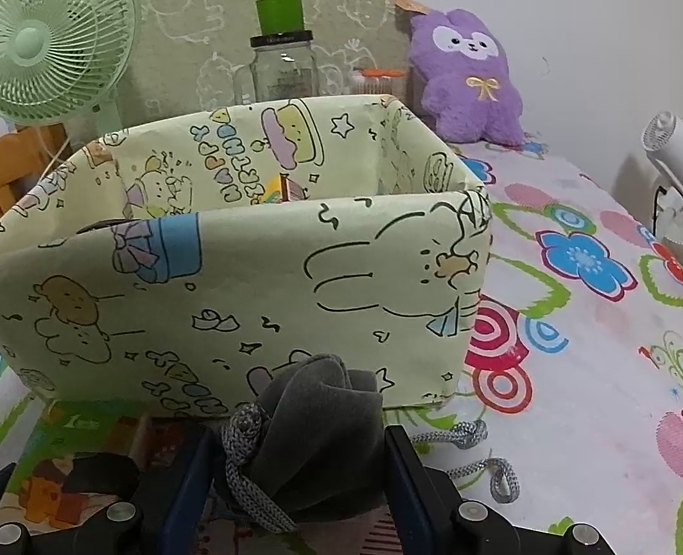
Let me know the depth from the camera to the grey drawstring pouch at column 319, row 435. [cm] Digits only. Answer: 9.7
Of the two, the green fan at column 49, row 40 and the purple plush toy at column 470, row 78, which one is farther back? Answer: purple plush toy
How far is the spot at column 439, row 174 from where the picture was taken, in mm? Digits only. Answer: 134
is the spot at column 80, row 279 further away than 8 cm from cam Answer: yes
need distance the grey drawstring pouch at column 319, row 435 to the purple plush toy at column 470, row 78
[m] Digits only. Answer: 0.471
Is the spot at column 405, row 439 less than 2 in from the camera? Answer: no
